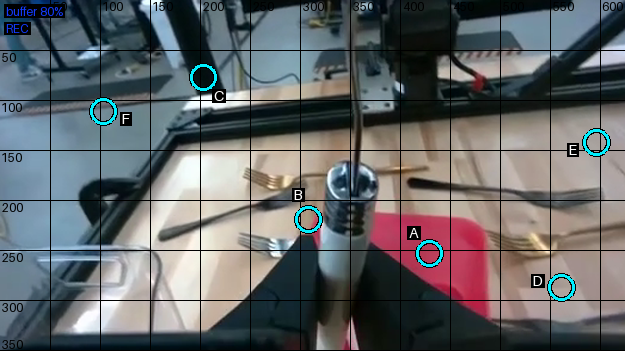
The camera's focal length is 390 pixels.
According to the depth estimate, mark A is 312 mm from the camera.
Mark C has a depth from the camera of 1816 mm.
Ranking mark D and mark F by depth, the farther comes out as mark F.
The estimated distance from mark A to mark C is 1707 mm.
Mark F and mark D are 3454 mm apart.
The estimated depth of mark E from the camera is 445 mm.
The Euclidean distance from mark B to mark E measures 336 mm.
